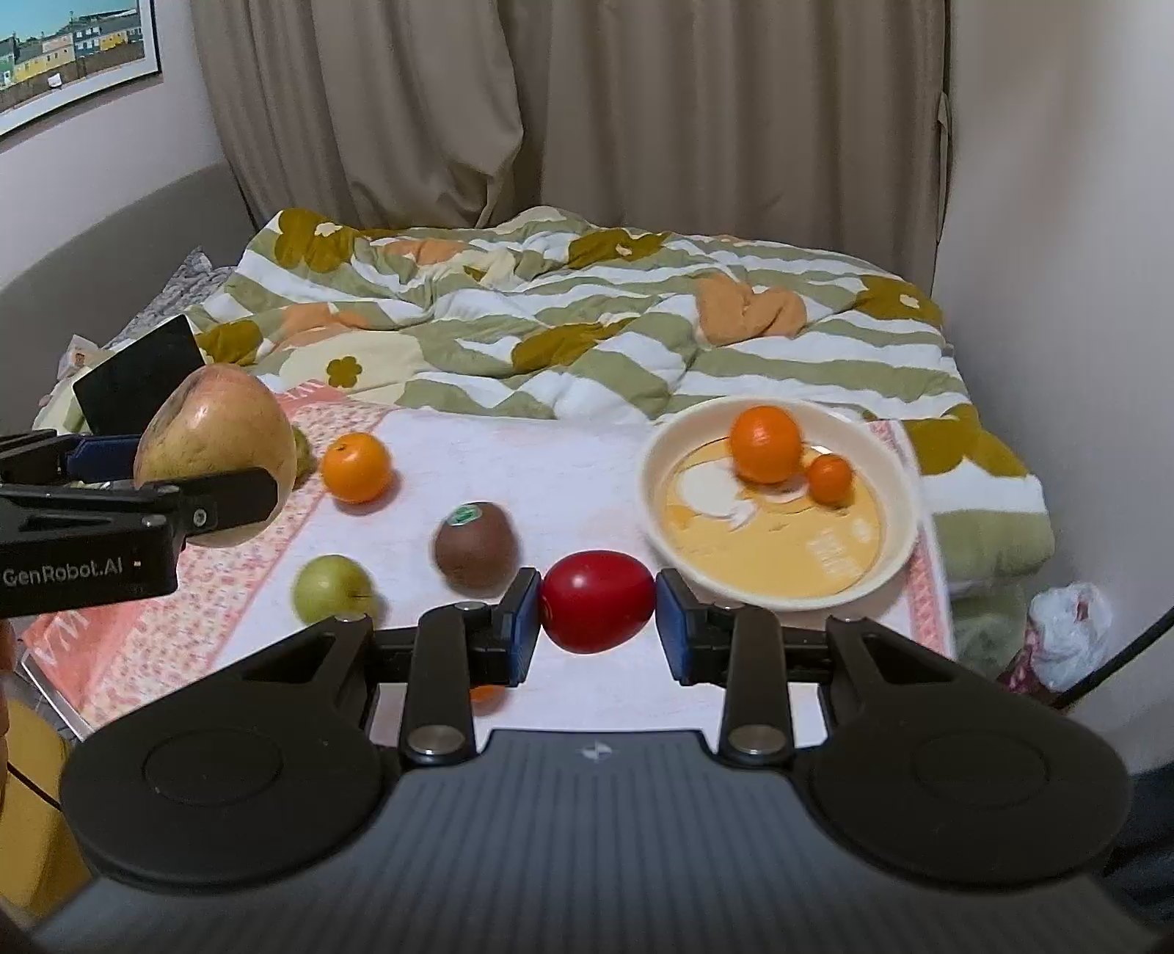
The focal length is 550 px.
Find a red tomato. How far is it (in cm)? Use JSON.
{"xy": [599, 602], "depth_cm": 13.0}
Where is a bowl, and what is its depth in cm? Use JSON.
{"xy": [899, 544], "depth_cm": 31.6}
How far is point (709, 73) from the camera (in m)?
1.101
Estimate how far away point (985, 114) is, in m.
0.757
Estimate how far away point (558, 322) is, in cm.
100.0
